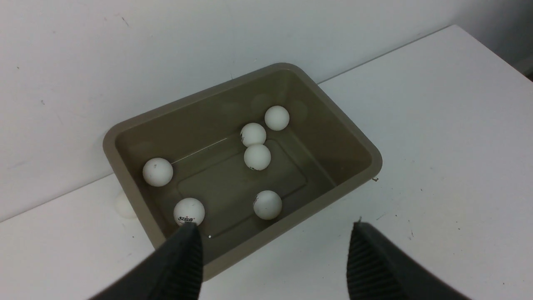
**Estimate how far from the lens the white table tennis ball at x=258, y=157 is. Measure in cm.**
~54.1 cm.

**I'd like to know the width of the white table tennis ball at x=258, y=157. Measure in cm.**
~3.9 cm.

